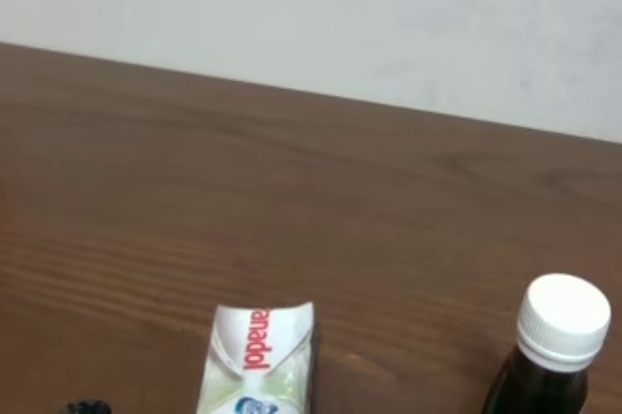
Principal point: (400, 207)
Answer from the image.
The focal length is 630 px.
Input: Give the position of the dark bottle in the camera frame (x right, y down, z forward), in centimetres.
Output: (4.7, 6.8, 22.0)
